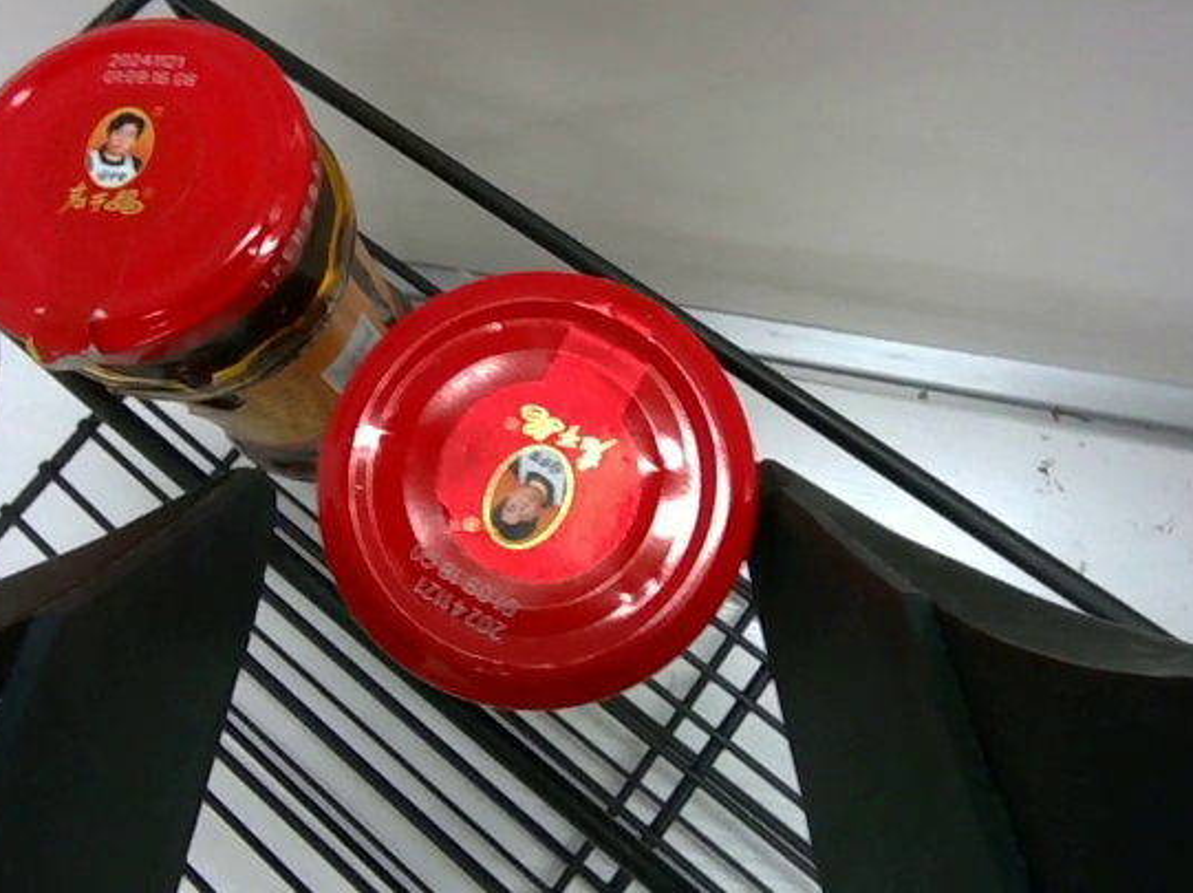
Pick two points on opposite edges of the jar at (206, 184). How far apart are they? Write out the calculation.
True span ≈ 6.3 cm
Endpoints: (96, 379), (274, 65)
Span in the image = √((274 - 96)² + (379 - 65)²) = 361 px
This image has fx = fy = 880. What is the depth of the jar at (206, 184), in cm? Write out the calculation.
Depth = focal length · true span / span in the image = 880 · 6.3 / 361 = 15.4 cm
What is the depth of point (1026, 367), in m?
0.420
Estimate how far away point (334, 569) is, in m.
0.130
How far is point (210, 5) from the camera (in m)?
0.209
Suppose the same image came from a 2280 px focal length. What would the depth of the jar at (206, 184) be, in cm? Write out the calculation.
Depth = focal length · true span / span in the image = 2280 · 6.3 / 361 = 39.8 cm
